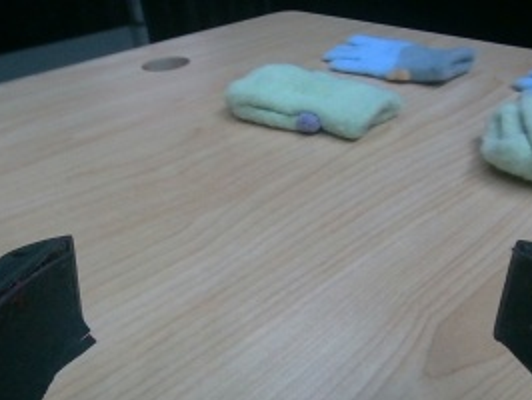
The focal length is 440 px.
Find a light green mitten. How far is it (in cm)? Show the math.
Pixel: (287, 97)
Endpoints: (230, 84), (388, 119)
Span in the image = √((388 - 230)² + (119 - 84)²) = 162 px
Real span ≈ 11.4 cm
Depth = focal length × real span / span in the image = 440 × 11.4 / 162 = 31.0 cm
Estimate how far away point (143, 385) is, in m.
0.149
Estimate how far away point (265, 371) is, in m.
0.151
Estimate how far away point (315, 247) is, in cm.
20.1
